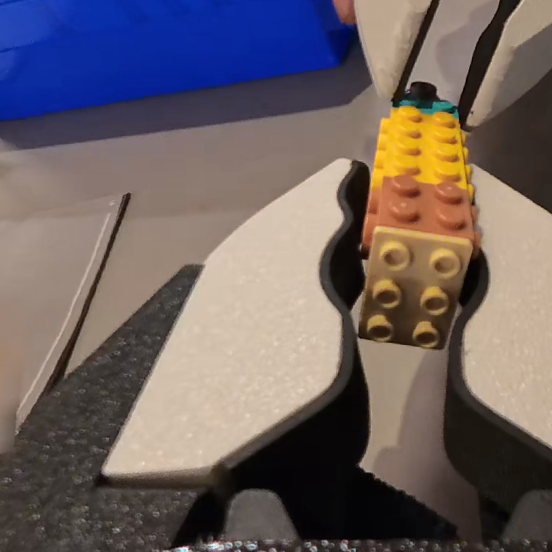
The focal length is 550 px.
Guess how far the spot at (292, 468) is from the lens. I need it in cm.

roughly 7.2 cm

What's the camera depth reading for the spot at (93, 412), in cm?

roughly 7.8 cm

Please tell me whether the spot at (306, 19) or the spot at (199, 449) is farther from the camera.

the spot at (306, 19)

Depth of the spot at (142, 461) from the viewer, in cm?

roughly 7.1 cm

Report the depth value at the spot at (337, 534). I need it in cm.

roughly 17.1 cm

